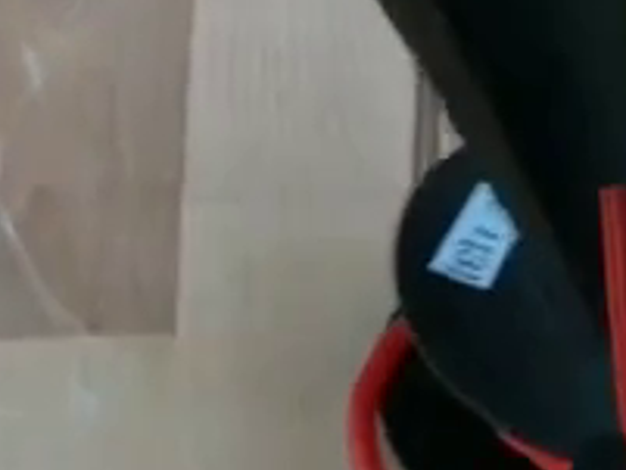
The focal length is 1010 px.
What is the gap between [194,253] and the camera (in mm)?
196

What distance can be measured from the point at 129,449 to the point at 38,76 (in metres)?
0.085

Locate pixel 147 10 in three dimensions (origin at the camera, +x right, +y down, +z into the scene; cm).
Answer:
(-3.4, -4.8, 23.2)

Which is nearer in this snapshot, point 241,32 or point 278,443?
point 278,443

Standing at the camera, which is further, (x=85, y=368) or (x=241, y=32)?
(x=241, y=32)

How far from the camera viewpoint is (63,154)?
21.0cm

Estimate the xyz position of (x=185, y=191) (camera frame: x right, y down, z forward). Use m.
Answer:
(-0.023, -0.008, 0.204)

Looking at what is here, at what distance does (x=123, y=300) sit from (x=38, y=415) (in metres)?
0.025

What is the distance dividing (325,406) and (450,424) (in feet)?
0.074

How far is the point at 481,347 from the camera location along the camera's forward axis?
0.141 metres

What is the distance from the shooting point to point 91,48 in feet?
0.740

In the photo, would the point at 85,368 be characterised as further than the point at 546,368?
Yes

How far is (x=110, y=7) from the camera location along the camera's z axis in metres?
0.232

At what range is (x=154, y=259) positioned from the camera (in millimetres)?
195

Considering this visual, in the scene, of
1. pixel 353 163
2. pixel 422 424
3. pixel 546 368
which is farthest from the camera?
pixel 353 163

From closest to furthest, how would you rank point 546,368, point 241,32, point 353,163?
1. point 546,368
2. point 353,163
3. point 241,32

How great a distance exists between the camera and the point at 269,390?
180 mm

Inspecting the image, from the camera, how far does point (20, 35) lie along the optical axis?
8.96 inches

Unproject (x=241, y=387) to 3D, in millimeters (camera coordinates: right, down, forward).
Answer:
(-12, 27, 180)

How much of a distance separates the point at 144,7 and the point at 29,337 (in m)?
0.082

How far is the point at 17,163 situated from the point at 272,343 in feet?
0.204

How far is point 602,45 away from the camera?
0.100 metres

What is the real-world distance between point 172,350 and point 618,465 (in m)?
0.111
